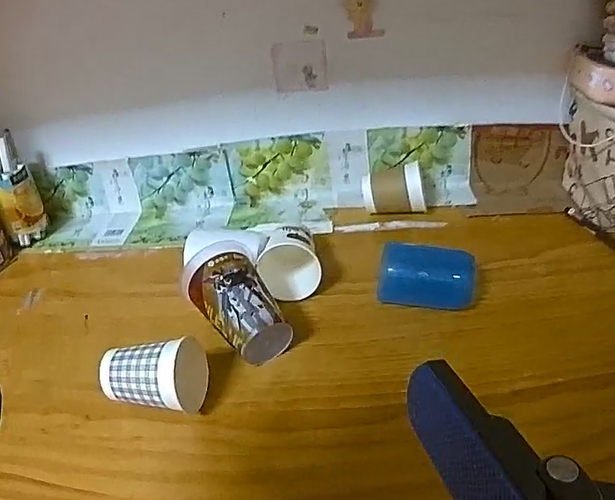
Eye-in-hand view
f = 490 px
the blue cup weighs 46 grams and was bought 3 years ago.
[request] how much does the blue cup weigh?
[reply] the blue cup weighs 46 grams.
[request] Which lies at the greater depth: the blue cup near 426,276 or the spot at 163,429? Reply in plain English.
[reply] The blue cup near 426,276.
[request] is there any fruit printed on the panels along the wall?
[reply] yes, they have green grapes printed on them.
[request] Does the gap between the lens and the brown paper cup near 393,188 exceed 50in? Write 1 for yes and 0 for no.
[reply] 0
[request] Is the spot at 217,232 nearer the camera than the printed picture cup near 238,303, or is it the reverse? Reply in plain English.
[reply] The printed picture cup near 238,303 is nearer.
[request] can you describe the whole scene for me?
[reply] several cups are lying around on a wooden tabletop, in different colours and patterns. behind them, panels printed with green grapes and a piece of brown cardboard line the bottom of a pale wall. part of a dark gripper pokes in at the lower right.
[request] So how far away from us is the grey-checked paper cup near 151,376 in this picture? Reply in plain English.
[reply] 15.6in or so.
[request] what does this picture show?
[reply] it shows a bunch of cups scattered on a wooden surface in front of a wall lined with printed panels.
